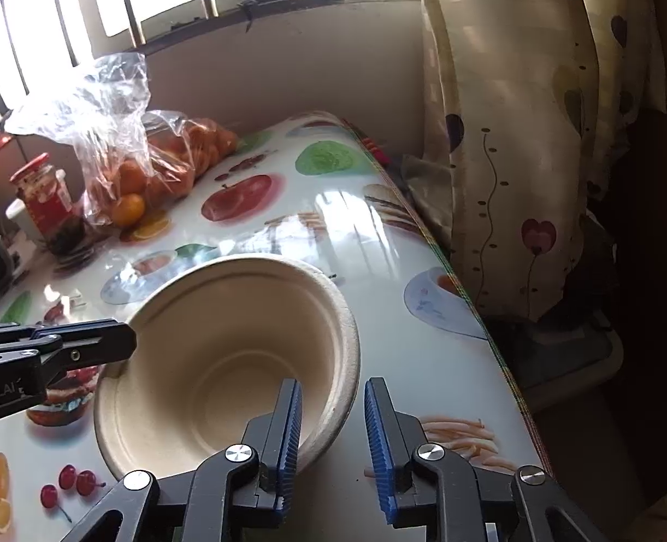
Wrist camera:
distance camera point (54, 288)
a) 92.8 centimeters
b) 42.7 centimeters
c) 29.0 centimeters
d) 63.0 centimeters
c)
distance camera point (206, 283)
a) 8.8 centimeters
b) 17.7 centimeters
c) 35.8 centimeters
b)
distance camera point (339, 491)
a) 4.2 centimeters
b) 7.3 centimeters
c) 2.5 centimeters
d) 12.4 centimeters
d)
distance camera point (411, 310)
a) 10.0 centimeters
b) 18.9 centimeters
b)
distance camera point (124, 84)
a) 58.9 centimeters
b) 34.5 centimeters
b)
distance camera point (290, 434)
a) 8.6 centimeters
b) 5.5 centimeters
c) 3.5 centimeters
a)
